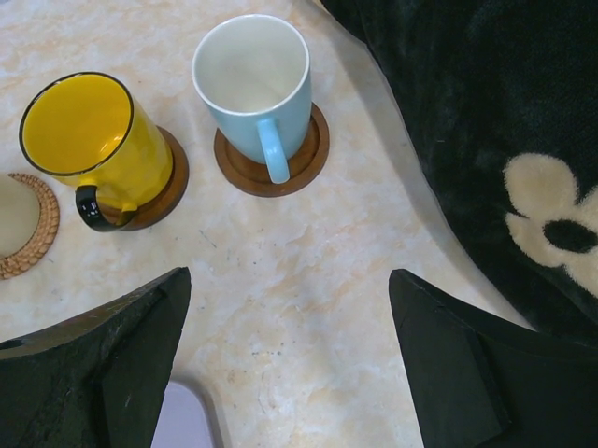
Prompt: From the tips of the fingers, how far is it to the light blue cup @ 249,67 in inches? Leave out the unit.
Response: 8.3

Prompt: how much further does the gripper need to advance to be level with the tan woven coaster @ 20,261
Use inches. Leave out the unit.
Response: 4.4

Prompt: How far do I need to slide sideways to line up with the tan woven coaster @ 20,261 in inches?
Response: left by 10.1

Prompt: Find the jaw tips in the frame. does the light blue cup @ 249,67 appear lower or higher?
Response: higher

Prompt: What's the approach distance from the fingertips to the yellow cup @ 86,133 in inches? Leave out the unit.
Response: 7.4

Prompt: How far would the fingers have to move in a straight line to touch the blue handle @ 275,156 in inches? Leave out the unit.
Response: 4.3

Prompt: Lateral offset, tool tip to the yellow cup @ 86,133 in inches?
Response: left by 7.2

